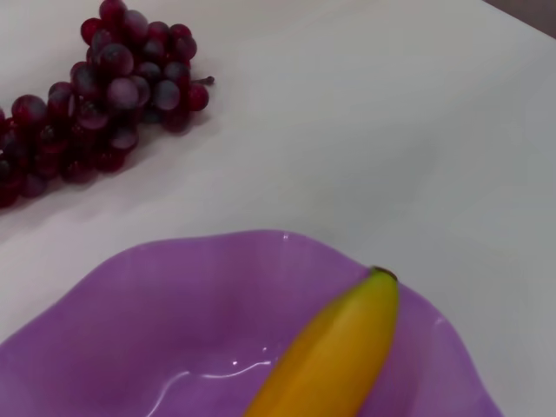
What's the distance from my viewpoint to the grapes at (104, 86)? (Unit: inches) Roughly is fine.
12 in.

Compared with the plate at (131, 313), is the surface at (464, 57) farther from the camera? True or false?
True.

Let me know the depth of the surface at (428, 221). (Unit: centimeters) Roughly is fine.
32 cm.

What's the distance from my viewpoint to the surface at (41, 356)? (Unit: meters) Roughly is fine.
0.22 m.

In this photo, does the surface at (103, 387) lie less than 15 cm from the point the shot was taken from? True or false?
False.

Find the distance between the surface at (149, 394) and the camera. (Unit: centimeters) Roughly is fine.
25 cm.

